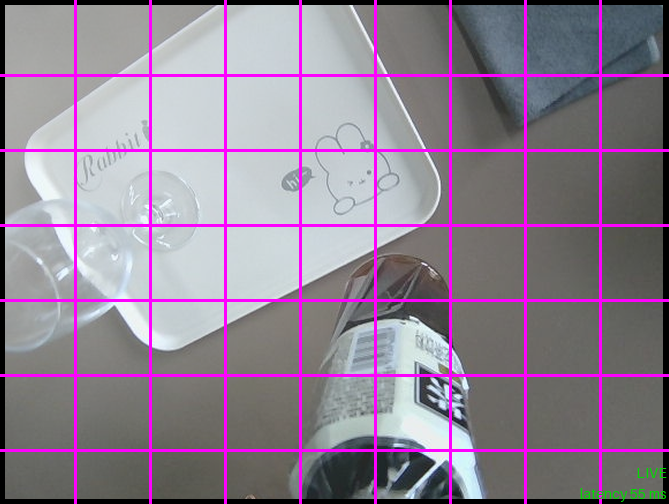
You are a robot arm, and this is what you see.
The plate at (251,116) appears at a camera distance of 43.1 cm.
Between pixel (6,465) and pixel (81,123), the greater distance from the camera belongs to pixel (6,465).
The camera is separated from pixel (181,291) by 48.5 cm.
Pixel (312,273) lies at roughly 46.0 cm from the camera.
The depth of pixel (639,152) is 40.6 cm.
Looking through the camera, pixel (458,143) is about 42.0 cm away.
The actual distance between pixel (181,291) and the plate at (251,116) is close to 17.2 cm.
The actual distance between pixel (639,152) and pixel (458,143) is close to 13.5 cm.
